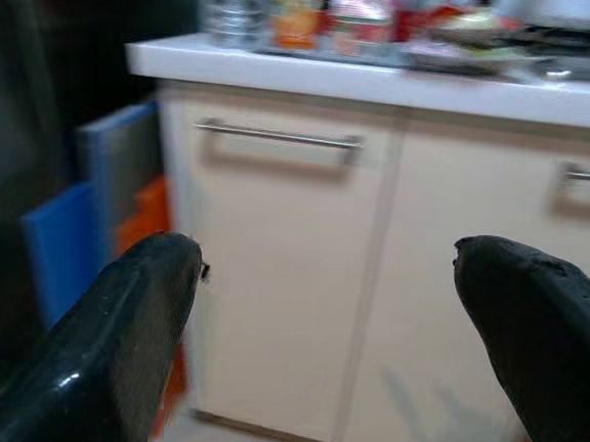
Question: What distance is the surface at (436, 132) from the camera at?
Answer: Approx. 49.3 centimeters

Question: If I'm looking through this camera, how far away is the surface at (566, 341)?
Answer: Approx. 6.5 centimeters

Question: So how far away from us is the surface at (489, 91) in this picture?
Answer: Approx. 44.9 centimeters

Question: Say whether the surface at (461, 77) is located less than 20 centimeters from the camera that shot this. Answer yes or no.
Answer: No

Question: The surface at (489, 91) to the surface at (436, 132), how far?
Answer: Approx. 7.1 centimeters

